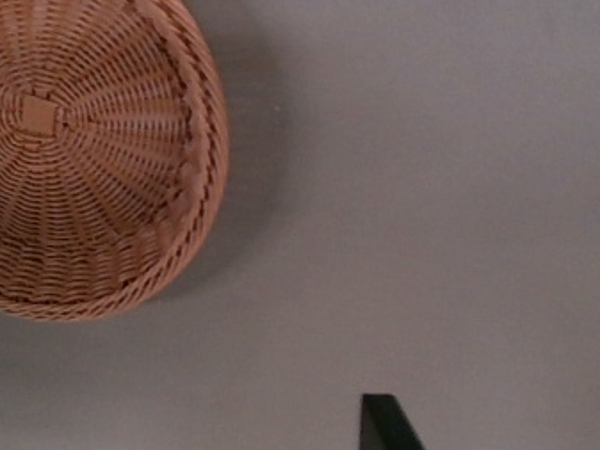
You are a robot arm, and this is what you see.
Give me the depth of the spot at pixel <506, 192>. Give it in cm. 48.2
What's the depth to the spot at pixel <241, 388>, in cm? 57.0
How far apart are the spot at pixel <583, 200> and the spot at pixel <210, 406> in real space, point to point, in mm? 324
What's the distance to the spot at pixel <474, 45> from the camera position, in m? 0.446
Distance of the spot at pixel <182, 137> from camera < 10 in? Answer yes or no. No.
